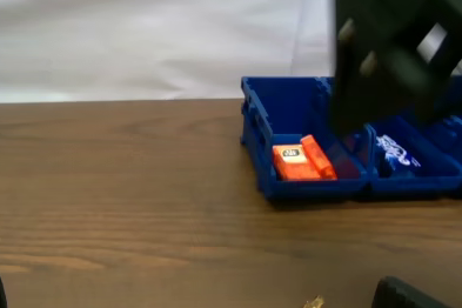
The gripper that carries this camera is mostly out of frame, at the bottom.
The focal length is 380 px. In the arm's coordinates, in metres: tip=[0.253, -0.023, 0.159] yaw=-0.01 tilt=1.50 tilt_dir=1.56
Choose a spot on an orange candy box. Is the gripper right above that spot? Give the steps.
Orange candy box: at (301, 158)
Spot straight below the gripper: below the image
Error right in the image ≈ 0.110 m
Error up in the image ≈ 0.290 m
Image right, in the arm's axes = (cos(yaw), sin(yaw)) = (cos(-0.01), sin(-0.01)) = (1.000, -0.010)
Image up, in the arm's axes = (-sin(yaw), cos(yaw)) = (0.010, 1.000)
Move = error right × image right + error up × image up = 0.110 × (1.000, -0.010) + 0.290 × (0.010, 1.000) = (0.113, 0.289) m
Goal = tip + move = (0.253, -0.023) + (0.113, 0.289) = (0.366, 0.266) m
Distance to move = √(0.113² + 0.289²) = 0.310 m
Lined up (within 0.02 m)? 0.310 ≥ 0.02, so no
